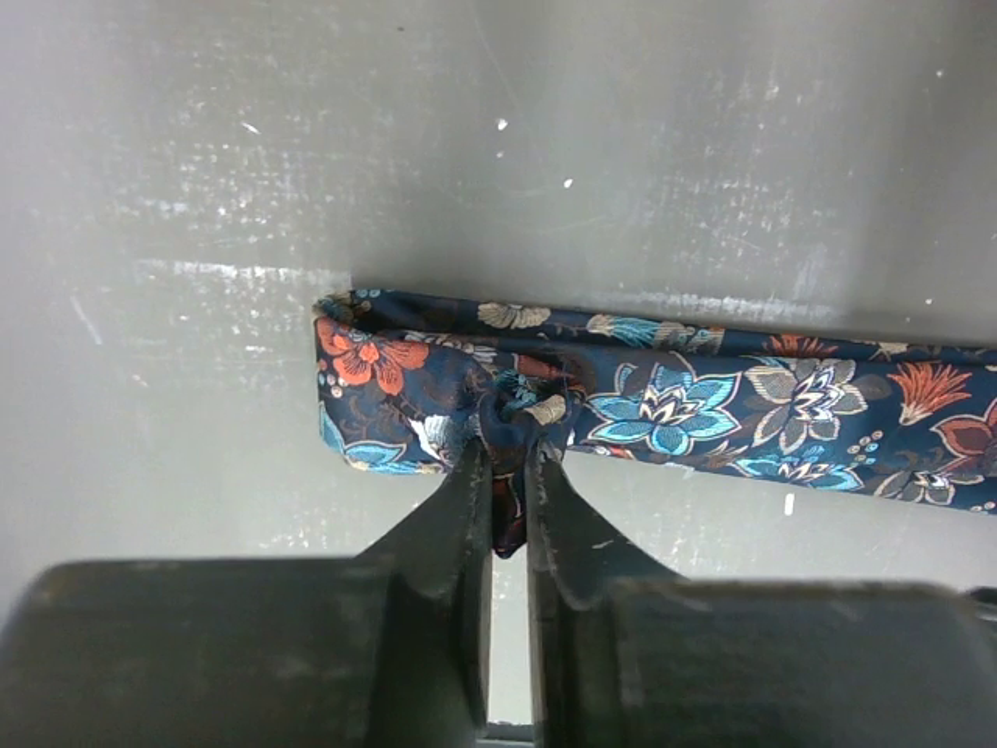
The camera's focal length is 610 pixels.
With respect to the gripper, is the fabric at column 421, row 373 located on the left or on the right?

Left

